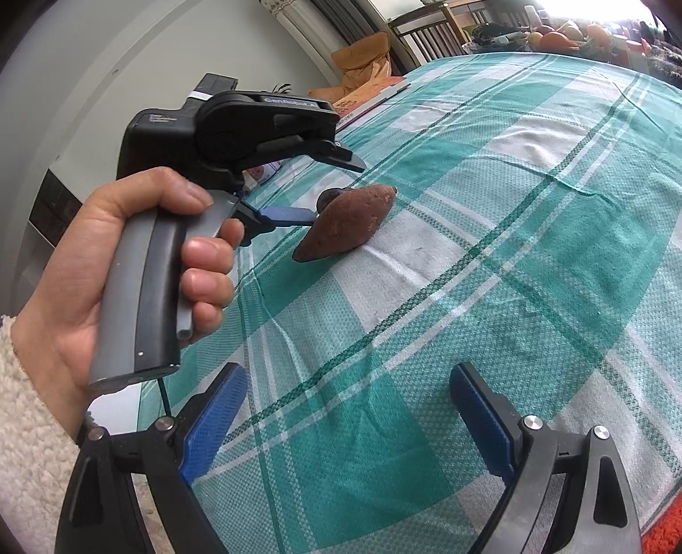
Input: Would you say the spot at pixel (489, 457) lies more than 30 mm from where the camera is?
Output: yes
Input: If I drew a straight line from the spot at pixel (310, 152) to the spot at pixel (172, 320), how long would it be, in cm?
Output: About 13.5 cm apart.
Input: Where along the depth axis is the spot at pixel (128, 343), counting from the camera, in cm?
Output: The depth is 7.5 cm.
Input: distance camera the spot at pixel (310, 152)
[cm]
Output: 17.0 cm.
